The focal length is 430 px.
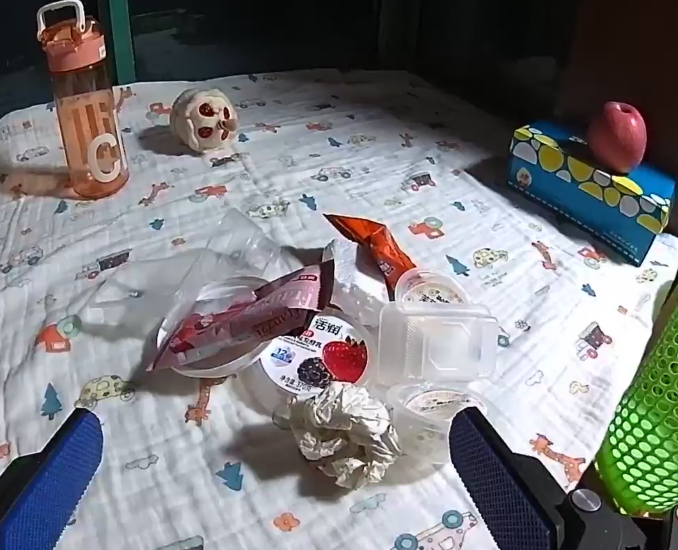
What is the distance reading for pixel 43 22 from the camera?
0.971ft

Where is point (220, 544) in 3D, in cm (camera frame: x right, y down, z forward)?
(-6.1, 15.0, 19.7)

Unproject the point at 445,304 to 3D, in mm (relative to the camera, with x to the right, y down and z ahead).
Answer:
(79, 21, 309)

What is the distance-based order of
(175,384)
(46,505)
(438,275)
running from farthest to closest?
(438,275) > (175,384) > (46,505)

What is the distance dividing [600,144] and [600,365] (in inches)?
10.55

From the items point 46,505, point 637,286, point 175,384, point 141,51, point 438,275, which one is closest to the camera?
point 46,505

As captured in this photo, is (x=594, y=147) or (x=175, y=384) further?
(x=594, y=147)

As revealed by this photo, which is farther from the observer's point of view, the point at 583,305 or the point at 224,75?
the point at 224,75

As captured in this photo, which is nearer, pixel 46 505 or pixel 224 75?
pixel 46 505

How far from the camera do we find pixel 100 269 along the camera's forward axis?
0.353m

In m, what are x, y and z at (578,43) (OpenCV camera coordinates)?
(0.378, -0.348, 0.509)

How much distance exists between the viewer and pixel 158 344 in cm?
28.3

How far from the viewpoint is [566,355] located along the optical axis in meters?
0.328

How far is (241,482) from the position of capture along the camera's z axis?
22.8 cm

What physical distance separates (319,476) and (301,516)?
2.8cm

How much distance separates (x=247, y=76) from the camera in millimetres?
737

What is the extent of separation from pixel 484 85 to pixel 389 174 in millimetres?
467

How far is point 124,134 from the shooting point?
0.578 meters

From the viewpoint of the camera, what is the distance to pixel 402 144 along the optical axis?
2.000 ft

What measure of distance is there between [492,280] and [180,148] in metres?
0.431

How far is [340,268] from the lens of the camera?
315 millimetres

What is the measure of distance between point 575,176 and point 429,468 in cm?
39.5

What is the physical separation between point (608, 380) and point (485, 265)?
167 mm
